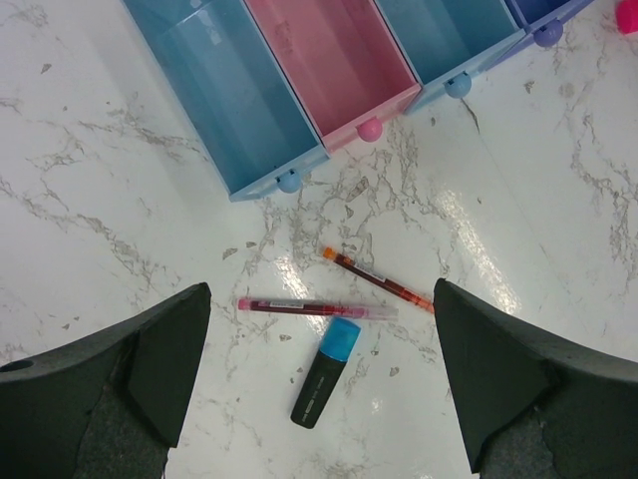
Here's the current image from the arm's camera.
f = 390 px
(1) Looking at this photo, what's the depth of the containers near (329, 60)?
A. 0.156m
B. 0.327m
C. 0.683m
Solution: B
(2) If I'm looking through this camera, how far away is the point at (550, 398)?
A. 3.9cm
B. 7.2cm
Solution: B
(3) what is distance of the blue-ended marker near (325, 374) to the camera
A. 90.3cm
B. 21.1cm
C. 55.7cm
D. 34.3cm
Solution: D
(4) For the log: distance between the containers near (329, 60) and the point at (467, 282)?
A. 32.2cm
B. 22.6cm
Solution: B
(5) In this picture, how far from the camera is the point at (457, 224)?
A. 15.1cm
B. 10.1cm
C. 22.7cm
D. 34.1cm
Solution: D
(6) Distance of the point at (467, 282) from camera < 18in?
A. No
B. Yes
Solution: B
